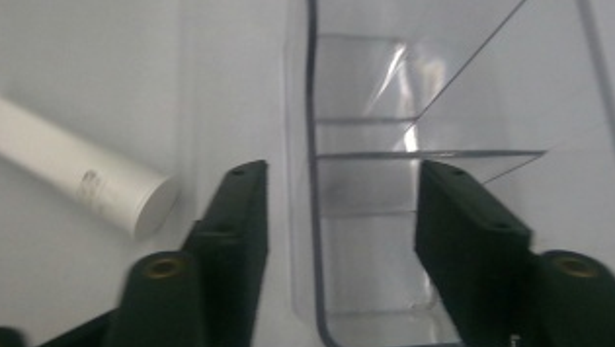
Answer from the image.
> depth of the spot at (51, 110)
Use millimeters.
177 mm
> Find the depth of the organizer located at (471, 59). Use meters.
0.206 m
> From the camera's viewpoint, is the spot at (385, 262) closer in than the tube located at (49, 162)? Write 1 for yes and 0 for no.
0
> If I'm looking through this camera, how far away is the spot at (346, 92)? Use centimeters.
19.5 cm
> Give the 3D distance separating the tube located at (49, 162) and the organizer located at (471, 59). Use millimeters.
189 mm
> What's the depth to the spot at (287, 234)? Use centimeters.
17.5 cm
